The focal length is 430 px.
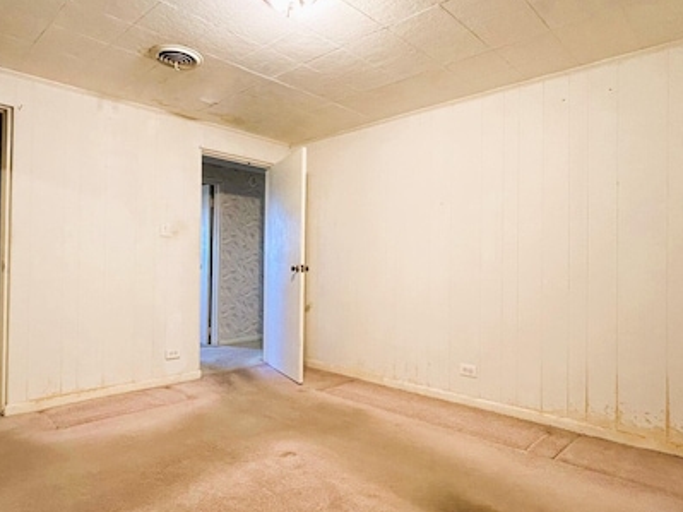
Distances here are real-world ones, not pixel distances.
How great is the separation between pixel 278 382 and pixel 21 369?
1.98 m

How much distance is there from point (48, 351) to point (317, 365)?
2477mm

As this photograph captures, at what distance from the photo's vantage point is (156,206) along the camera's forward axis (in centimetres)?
363

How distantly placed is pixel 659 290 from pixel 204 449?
2.84m

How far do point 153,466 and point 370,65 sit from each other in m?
2.76

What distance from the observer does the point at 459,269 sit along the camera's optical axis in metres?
3.50

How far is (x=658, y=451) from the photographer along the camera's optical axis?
261cm

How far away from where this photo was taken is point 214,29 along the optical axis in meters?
2.40

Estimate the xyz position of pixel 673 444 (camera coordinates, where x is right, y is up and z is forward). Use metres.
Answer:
(1.91, -1.10, 2.58)

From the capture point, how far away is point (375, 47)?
2646 mm

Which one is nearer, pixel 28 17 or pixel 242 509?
pixel 242 509

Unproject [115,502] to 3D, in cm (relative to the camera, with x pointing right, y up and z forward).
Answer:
(-101, -110, 182)

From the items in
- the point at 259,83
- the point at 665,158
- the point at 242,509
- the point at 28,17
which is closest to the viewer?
the point at 242,509

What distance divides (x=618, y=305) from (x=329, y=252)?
2539 millimetres

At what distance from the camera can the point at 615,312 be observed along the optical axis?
280 cm

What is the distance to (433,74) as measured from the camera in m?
3.04

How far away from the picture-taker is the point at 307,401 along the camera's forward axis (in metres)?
3.35

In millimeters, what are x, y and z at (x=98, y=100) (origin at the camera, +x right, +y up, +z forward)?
(-1955, 1240, 3309)

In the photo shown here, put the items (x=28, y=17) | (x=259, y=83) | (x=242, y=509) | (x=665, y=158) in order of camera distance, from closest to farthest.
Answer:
(x=242, y=509)
(x=28, y=17)
(x=665, y=158)
(x=259, y=83)

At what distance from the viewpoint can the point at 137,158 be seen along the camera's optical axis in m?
3.52

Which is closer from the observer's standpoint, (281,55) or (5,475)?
(5,475)

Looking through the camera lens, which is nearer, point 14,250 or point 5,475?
point 5,475

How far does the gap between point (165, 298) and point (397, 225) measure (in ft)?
7.16
